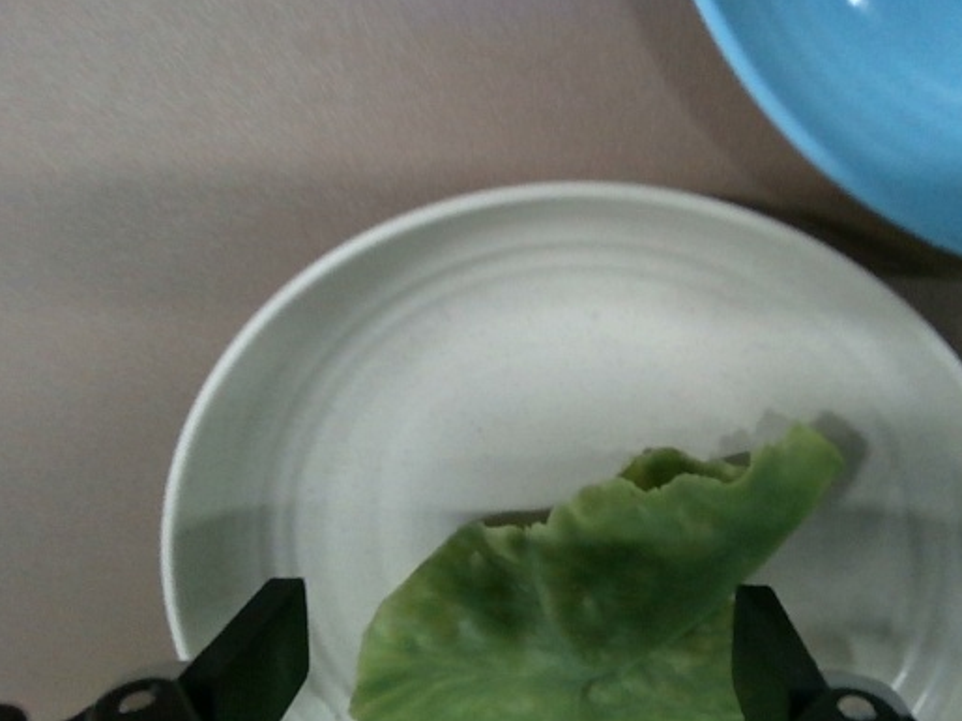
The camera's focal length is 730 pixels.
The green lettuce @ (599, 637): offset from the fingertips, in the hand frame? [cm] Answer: right: 1.8 cm, down: 0.4 cm, forward: 0.0 cm
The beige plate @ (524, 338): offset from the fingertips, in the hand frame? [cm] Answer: right: 0.1 cm, up: 6.3 cm, forward: 1.0 cm
